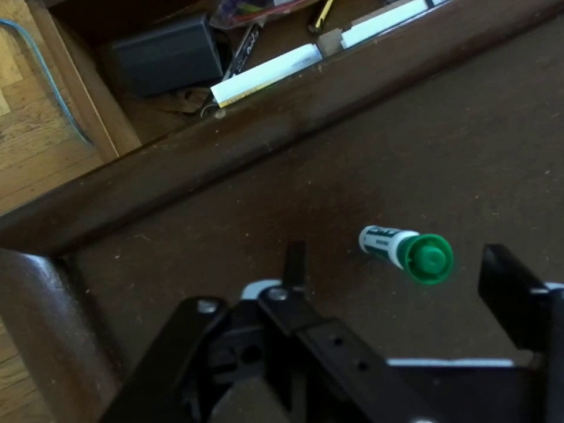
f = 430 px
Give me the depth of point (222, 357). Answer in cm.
I'd say 11.3 cm.

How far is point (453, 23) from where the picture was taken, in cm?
Looks like 25.0 cm.

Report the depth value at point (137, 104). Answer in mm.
The camera is 383 mm from point (137, 104).

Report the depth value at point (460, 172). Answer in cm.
Roughly 27.0 cm.

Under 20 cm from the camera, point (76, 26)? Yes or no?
No.

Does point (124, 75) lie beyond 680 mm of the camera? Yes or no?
No.

